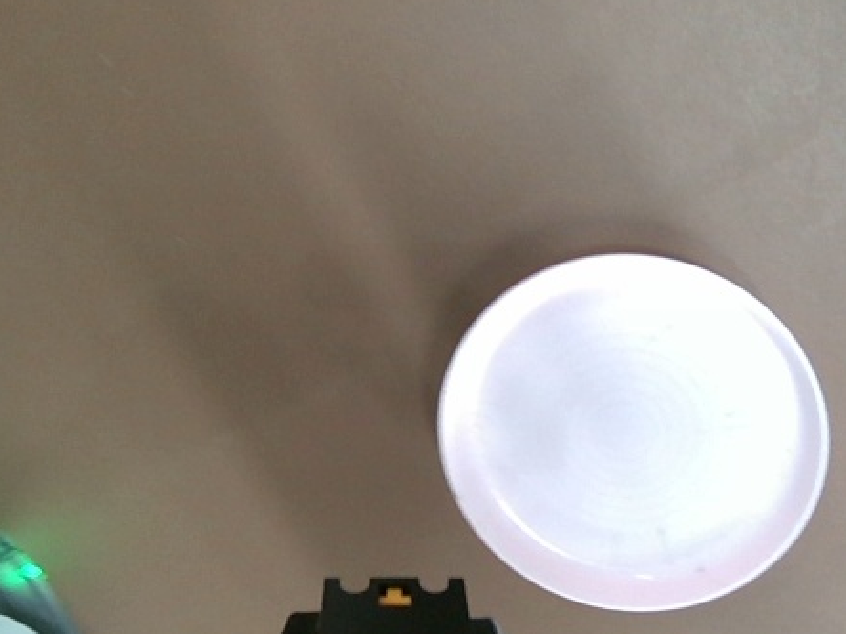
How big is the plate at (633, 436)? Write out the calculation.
Actual size ≈ 18.6 cm
Edge pixels: (438, 432), (827, 432)
Apparent size = 827 − 438 = 389 px
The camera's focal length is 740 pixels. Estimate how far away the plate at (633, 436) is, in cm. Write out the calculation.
Distance from the camera = focal length × actual size / apparent size = 740 × 18.6 / 389 = 35.4 cm
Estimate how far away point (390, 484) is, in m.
0.424
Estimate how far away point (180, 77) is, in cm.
39.1
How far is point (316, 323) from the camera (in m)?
0.409
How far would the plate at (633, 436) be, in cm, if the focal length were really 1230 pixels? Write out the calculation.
Distance from the camera = focal length × actual size / apparent size = 1230 × 18.6 / 389 = 58.8 cm
